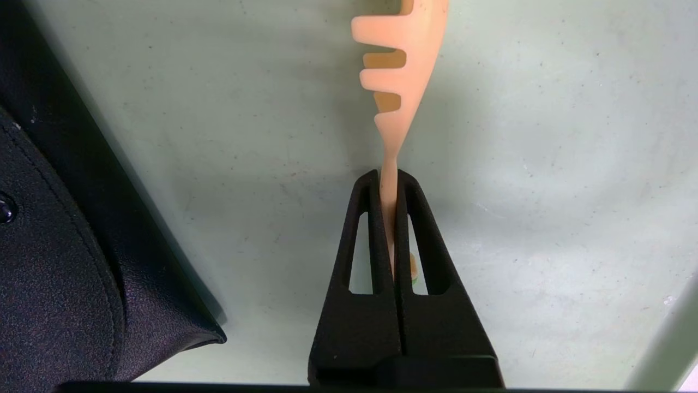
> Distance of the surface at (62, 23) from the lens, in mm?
99 mm
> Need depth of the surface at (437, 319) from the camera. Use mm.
71 mm
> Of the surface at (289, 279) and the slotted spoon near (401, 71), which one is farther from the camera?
the surface at (289, 279)
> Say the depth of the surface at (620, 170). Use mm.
116 mm
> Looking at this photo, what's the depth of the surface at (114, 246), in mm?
120 mm
